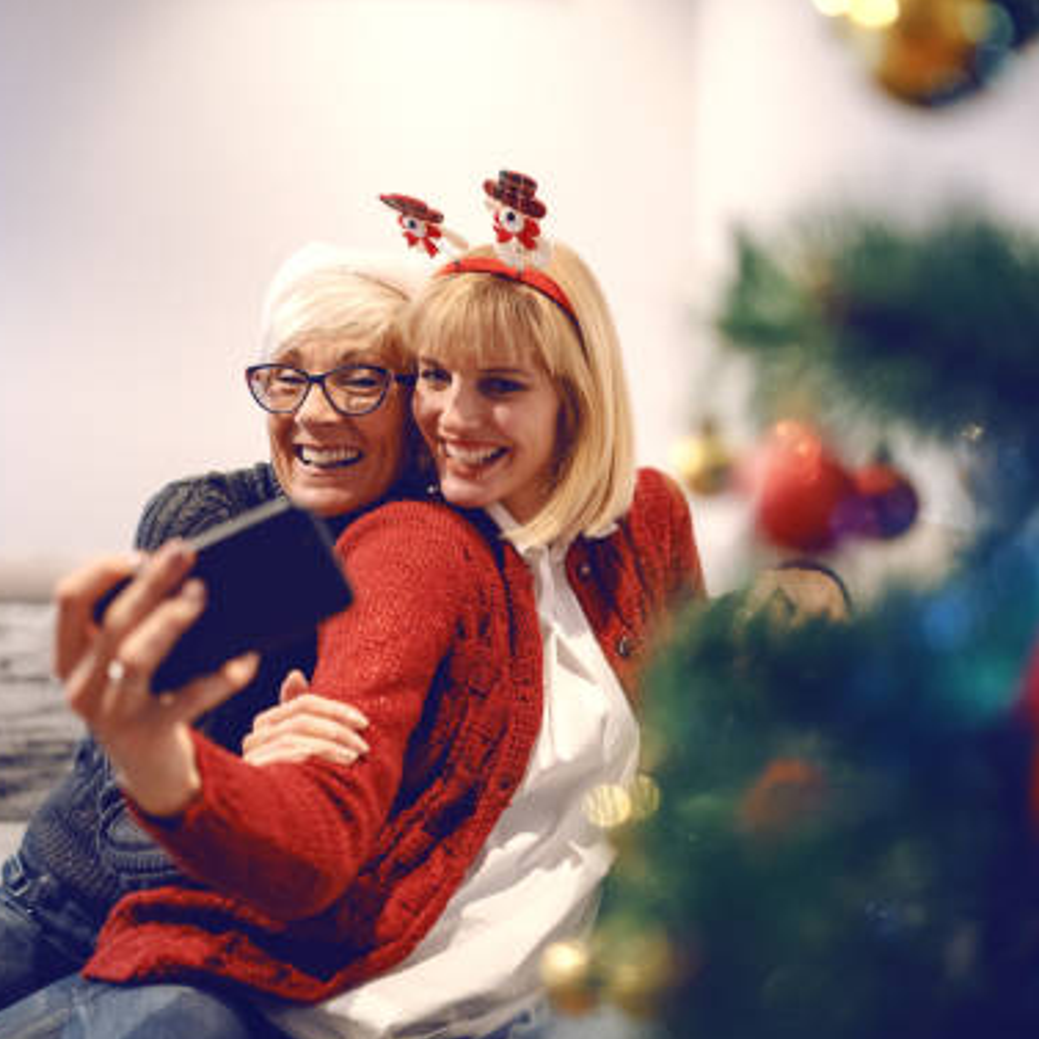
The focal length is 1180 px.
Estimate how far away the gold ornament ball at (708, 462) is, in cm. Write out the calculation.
Opposite edges: (705, 416), (705, 498)
Physical size ≈ 3.6 cm
Size in the image = 498 - 416 = 82 px
Distance = focal length * physical size / size in the image = 1180 * 3.6 / 82 = 51.8 cm
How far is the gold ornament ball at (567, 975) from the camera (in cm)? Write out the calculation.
Opposite edges: (570, 939), (570, 1013)
Physical size ≈ 3.3 cm
Size in the image = 1013 - 939 = 74 px
Distance = focal length * physical size / size in the image = 1180 * 3.3 / 74 = 52.6 cm
